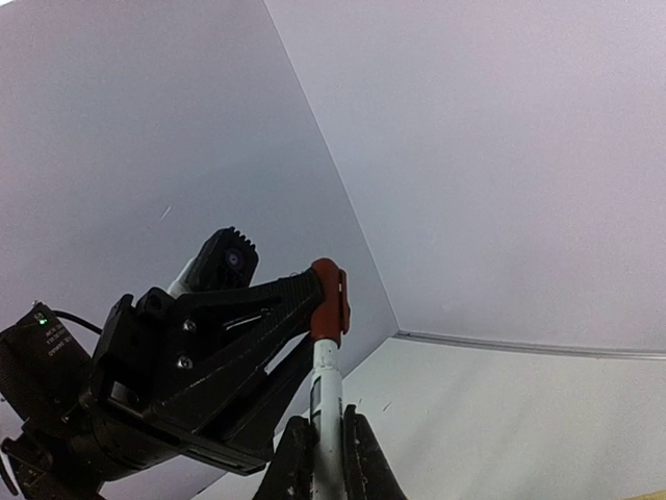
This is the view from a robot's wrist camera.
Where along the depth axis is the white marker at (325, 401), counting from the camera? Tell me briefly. Estimated at 9.2 centimetres.
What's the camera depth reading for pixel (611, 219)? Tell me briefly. The depth is 39.3 centimetres.
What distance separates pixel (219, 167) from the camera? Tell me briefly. About 61.6 centimetres from the camera.
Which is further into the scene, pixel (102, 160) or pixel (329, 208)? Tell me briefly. The more distant is pixel (329, 208).
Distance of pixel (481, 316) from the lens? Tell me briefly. 64.9 centimetres, roughly.
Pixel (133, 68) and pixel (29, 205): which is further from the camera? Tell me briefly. Pixel (133, 68) sits farther back.
